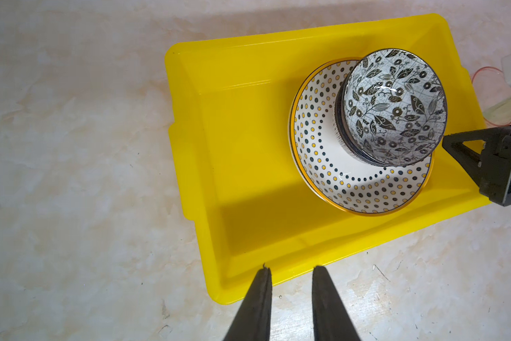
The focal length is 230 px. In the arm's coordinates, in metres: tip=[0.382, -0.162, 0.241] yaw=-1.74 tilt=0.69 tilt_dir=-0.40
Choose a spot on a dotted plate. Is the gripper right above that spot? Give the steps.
Dotted plate: pixel (366, 189)
Spot straight below the gripper: (257, 228)
Offset right in the image ≈ 0.141 m
Offset up in the image ≈ 0.047 m
Image right, in the arm's axes = (cos(yaw), sin(yaw)) = (cos(-1.74), sin(-1.74)) = (-0.168, -0.986)
Image up, in the arm's axes = (-sin(yaw), cos(yaw)) = (0.986, -0.168)
Move = offset right × image right + offset up × image up = 0.141 × (-0.168, -0.986) + 0.047 × (0.986, -0.168) = (0.023, -0.147) m
Target = tip + move = (0.382, -0.162) + (0.023, -0.147) = (0.405, -0.309) m
Distance to move = √(0.023² + (-0.147)²) = 0.149 m
Lined up (within 0.02 m)? 0.149 ≥ 0.02, so no
